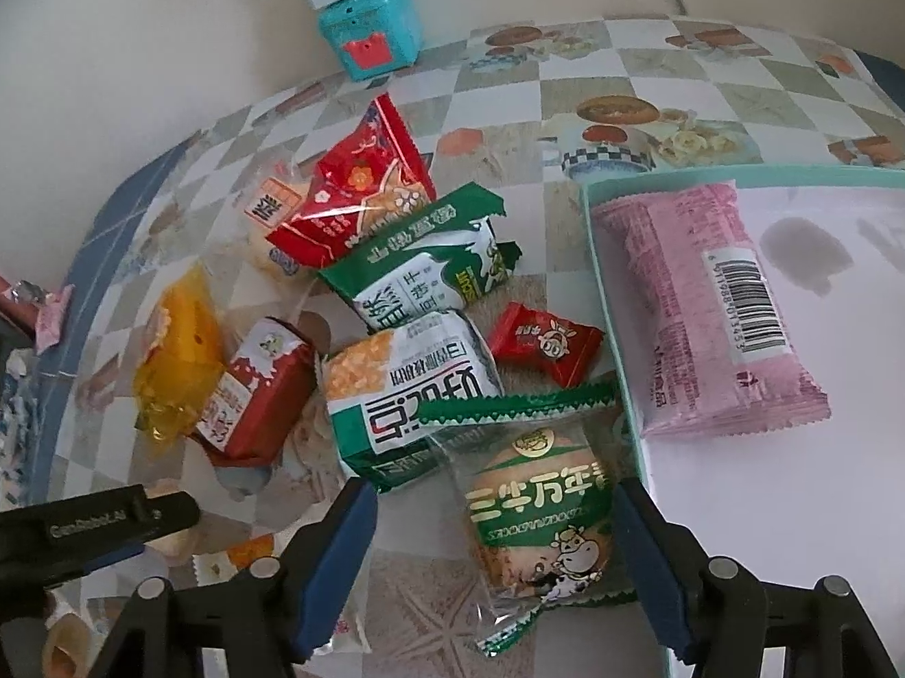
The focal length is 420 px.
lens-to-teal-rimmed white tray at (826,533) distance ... 112 mm.
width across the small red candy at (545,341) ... 23 mm.
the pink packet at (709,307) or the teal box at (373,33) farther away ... The teal box.
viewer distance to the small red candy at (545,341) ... 154 mm.
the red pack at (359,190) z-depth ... 157 mm.
